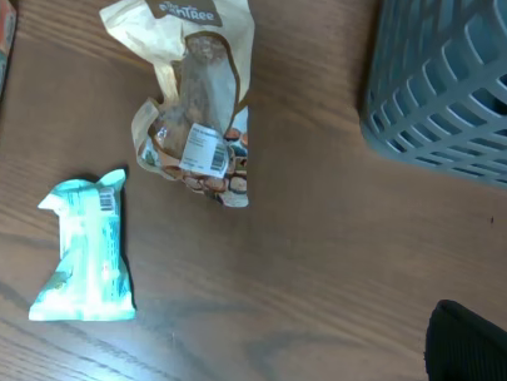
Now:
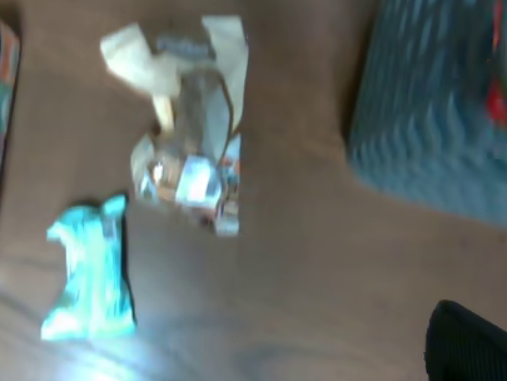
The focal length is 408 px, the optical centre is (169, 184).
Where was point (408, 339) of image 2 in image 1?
hidden
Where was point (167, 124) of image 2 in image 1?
[170, 92]
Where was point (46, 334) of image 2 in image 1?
[35, 318]
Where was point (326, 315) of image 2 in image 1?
[344, 299]
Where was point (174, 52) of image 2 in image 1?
[178, 14]
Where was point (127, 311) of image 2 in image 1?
[125, 295]
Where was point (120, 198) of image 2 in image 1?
[120, 171]
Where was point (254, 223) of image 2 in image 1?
[264, 199]
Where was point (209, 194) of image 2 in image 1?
[216, 166]
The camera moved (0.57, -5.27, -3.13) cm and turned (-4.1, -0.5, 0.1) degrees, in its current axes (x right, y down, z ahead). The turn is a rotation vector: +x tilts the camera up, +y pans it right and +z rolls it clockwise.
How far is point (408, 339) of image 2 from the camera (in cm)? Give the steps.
Same point in image 1: hidden, so can't triangulate
Estimated depth ≈ 39.9 cm
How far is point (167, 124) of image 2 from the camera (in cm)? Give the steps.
Same point in image 1: (170, 92)
Lens distortion: small
With the camera's turn undone = (170, 92) rotated by (4.1, 0.5, -0.1) degrees = (173, 61)
Parallax in y = 61 − 124 = -63 px
Pixels from centre = 61 − 184 = -123 px
Depth = (focal length × move down − pixels from centre × move ahead) ÷ parallax = (408 × (-5.27) − (-123) × (-3.13)) ÷ (-63) = (-2150.16 − 384.99) ÷ (-63) = -2535.15 ÷ (-63) = 40.2 cm
